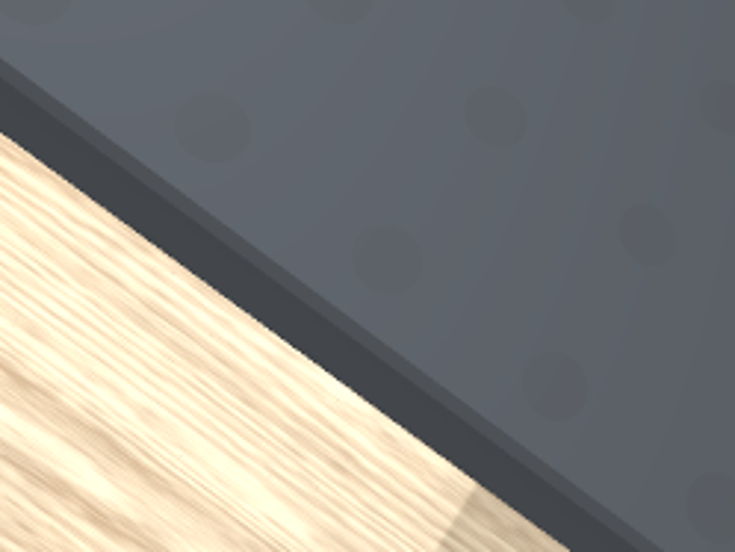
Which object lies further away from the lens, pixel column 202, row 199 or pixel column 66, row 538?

pixel column 66, row 538

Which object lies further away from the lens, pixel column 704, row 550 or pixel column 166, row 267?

pixel column 166, row 267

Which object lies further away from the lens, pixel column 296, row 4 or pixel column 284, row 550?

pixel column 284, row 550

